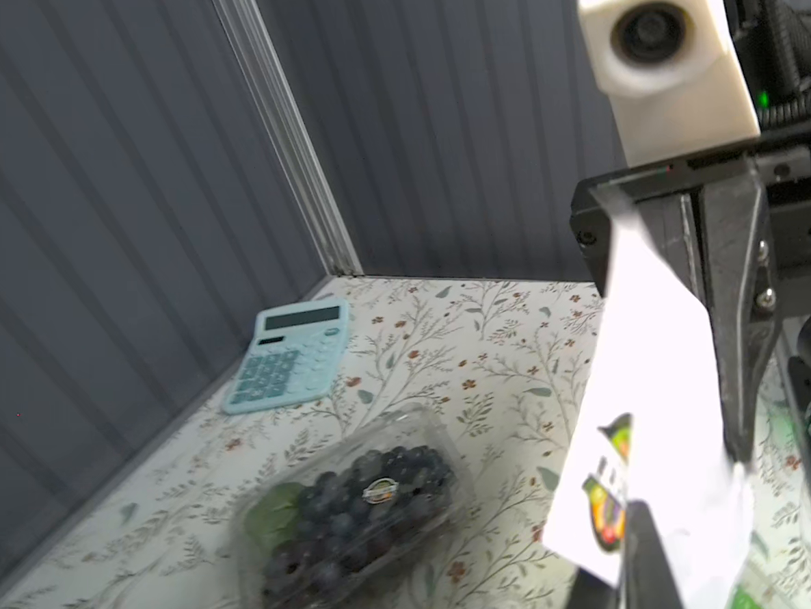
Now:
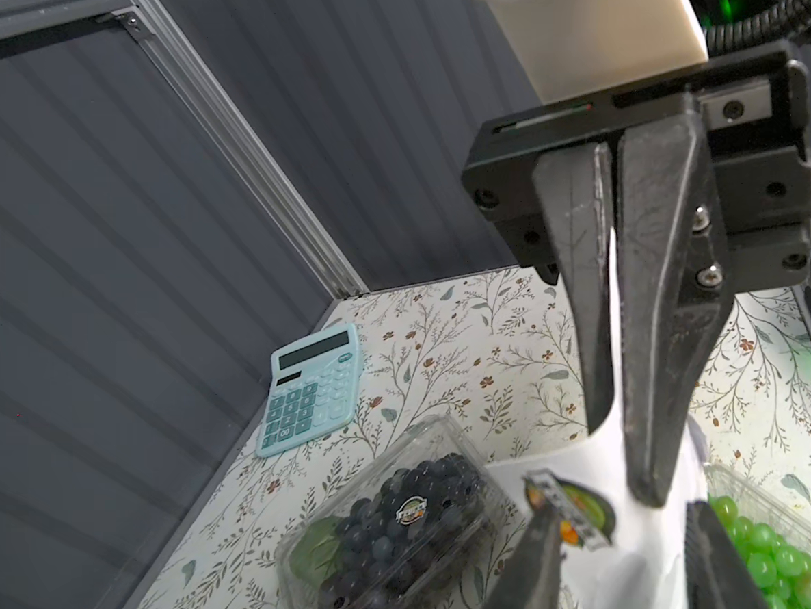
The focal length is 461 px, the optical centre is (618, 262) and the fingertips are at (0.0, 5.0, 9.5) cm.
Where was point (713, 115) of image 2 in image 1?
[767, 174]
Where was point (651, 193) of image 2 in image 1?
[728, 230]
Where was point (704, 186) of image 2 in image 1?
[764, 227]
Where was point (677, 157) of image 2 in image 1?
[747, 204]
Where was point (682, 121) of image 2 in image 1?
[748, 178]
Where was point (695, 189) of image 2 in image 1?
[759, 228]
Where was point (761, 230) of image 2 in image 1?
[803, 265]
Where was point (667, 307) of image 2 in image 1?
[745, 313]
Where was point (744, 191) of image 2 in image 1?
[790, 233]
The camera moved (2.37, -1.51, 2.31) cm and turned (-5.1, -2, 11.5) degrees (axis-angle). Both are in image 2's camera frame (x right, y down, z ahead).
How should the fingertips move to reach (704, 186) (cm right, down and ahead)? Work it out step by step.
Match in image 1: (764, 227)
Lens distortion: small
Corrected for the turn = (764, 227) rotated by (5.1, 2, -11.5) degrees = (770, 154)
Shift in x = 770 - 704 = 66 px
Pixels from centre = 770 - 618 = 152 px
Depth = (focal length * move right - pixels from centre * move ahead) / shift = (461 * 2.37 - 152 * 2.31) / 66 = (1092.57 - 351.12) / 66 = 741.45 / 66 = 11.2 cm
Right of the camera = (x - centre x) * depth / focal length = (704 - 618) * 11.2 / 461 = 2.1 cm
Down from the camera = (y - centre y) * depth / focal length = (186 - 262) * 11.2 / 461 = -1.8 cm
Offset = (right, down, depth) - fingertips = (2.1, -1.8, 11.2) - (0.0, 5.0, 9.5) = (2.1, -6.8, 1.7) cm
Between the fingers? no
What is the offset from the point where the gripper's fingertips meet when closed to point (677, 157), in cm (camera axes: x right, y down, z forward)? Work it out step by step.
Match in image 1: (747, 204)
Lens distortion: small
Corrected for the turn = (747, 204) rotated by (5.1, 2, -11.5) degrees = (748, 134)
Shift in x = 748 - 677 = 71 px
Pixels from centre = 748 - 618 = 130 px
Depth = (focal length * move right - pixels from centre * move ahead) / shift = (461 * 2.37 - 130 * 2.31) / 71 = (1092.57 - 300.3) / 71 = 792.27 / 71 = 11.2 cm
Right of the camera = (x - centre x) * depth / focal length = (677 - 618) * 11.2 / 461 = 1.4 cm
Down from the camera = (y - centre y) * depth / focal length = (157 - 262) * 11.2 / 461 = -2.6 cm
Offset = (right, down, depth) - fingertips = (1.4, -2.6, 11.2) - (0.0, 5.0, 9.5) = (1.4, -7.6, 1.7) cm
Between the fingers? no
